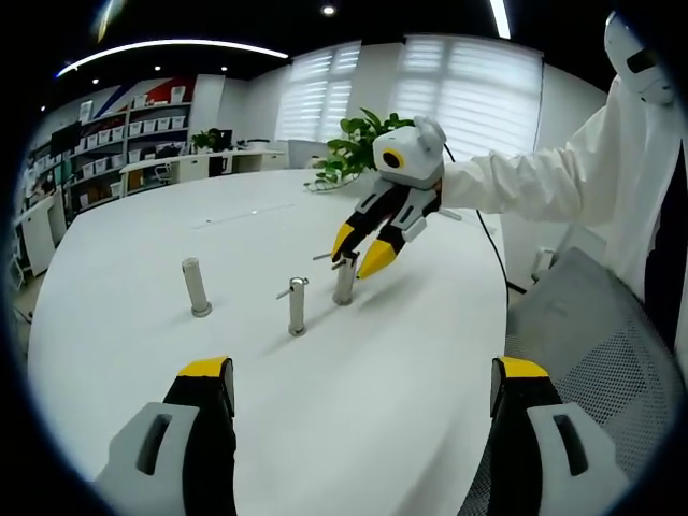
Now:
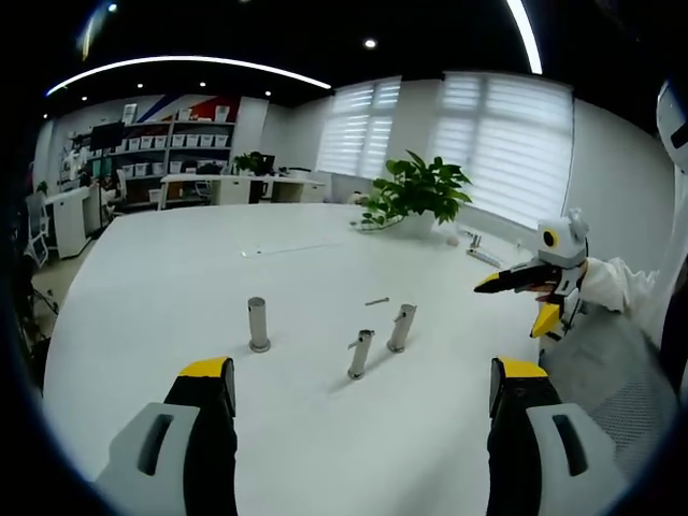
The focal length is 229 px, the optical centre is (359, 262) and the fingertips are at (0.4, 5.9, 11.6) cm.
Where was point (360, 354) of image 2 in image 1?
[296, 306]
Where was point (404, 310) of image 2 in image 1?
[345, 256]
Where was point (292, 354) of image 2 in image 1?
[234, 316]
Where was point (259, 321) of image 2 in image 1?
[195, 283]
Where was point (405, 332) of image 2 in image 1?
[350, 283]
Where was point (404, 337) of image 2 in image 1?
[349, 288]
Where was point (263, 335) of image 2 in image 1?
[203, 299]
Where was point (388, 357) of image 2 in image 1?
[333, 310]
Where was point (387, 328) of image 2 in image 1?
[333, 281]
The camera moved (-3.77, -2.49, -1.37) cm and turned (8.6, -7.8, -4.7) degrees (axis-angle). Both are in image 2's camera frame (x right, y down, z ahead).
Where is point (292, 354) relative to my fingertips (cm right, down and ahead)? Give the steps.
Same point in image 1: (234, 316)
Lens distortion: too large to triangulate
Estimated depth ≈ 24.5 cm
Right of the camera ≈ -7.8 cm
Down from the camera ≈ 10.8 cm
From the fingertips = (right, down, depth) − fingertips = (-7.8, 10.8, 24.5) − (0.4, 5.9, 11.6) = (-8.2, 4.9, 12.9) cm
Would the fingertips close on that exact spot? no
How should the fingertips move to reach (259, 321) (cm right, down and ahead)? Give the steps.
Same point in image 1: (195, 283)
Lens distortion: too large to triangulate
Estimated depth ≈ 22.3 cm
Right of the camera ≈ -10.7 cm
Down from the camera ≈ 6.3 cm
From the fingertips = (right, down, depth) − fingertips = (-10.7, 6.3, 22.3) − (0.4, 5.9, 11.6) = (-11.1, 0.4, 10.7) cm
Would the fingertips close on that exact spot? no
